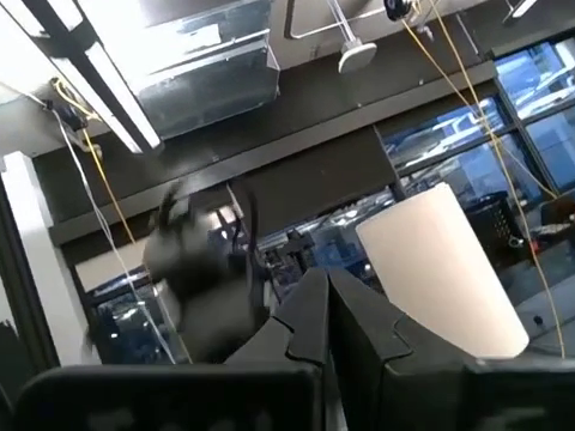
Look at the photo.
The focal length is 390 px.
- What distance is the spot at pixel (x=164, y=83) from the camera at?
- 9.6 feet
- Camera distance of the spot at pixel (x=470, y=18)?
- 12.8 feet
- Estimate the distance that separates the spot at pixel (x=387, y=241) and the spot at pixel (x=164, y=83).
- 9.2 feet
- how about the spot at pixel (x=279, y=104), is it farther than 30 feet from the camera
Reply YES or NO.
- NO
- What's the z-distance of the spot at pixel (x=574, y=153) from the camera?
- 12.5 feet
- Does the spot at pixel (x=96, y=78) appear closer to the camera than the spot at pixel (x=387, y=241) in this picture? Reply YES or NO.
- NO
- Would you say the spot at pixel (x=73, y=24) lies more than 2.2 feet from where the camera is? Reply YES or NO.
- YES
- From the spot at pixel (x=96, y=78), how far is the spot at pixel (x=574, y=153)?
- 14.0 feet
